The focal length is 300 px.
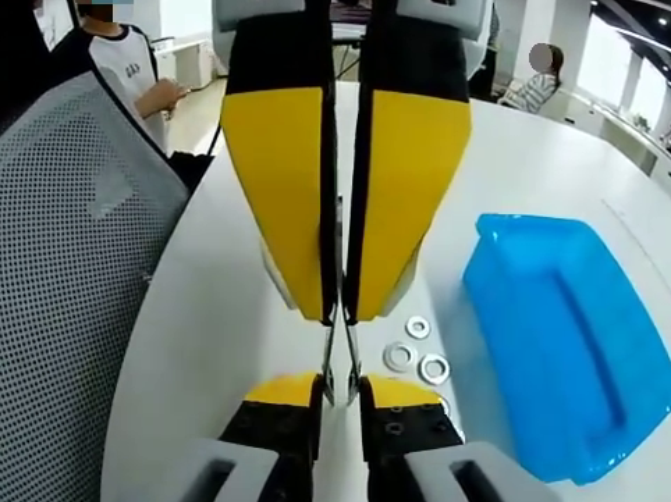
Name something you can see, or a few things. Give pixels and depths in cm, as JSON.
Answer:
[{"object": "washers", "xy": [398, 356], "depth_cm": 15.7}]

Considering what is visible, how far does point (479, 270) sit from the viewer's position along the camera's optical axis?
0.17m

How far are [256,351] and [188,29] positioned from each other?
4.82 m

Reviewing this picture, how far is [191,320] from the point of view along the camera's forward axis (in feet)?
0.54

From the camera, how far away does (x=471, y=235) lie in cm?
23.7

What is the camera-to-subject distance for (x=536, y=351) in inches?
4.32

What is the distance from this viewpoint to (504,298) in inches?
5.59

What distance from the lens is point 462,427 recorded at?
12.5cm

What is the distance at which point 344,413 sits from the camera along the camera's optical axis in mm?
133

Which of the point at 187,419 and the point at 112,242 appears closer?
the point at 187,419

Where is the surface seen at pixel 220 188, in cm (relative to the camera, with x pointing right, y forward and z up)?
(-11.2, 26.7, 6.0)

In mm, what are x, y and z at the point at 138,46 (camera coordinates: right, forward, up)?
(-516, 491, 520)

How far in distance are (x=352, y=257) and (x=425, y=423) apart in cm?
5.4

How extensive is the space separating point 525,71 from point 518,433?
178.29 inches

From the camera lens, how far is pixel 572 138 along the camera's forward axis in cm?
56.3

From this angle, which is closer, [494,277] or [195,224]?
[494,277]

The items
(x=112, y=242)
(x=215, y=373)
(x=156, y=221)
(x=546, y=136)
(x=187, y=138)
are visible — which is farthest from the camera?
(x=187, y=138)

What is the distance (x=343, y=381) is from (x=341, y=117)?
0.39m
